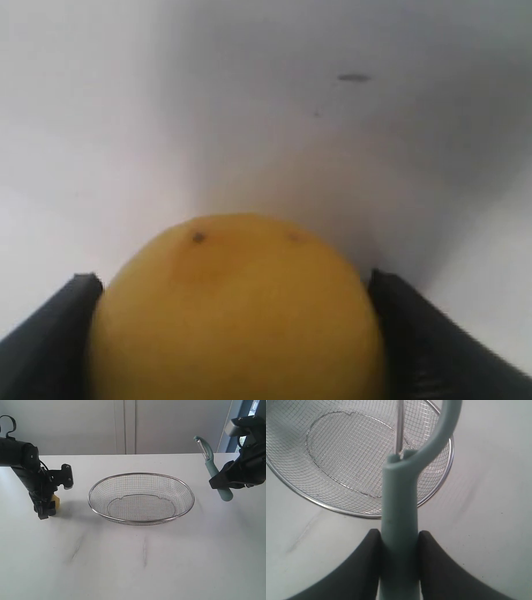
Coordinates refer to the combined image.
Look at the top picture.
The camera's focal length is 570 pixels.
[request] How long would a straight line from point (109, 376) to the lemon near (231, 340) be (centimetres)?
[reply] 2.1 cm
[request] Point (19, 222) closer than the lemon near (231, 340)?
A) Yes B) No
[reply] B)
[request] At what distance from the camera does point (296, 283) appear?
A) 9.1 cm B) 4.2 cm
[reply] A)
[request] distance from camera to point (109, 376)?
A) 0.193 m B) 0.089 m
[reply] B)
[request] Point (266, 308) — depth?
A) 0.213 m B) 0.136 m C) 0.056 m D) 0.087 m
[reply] D)
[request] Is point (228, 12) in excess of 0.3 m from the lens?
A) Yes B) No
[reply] B)
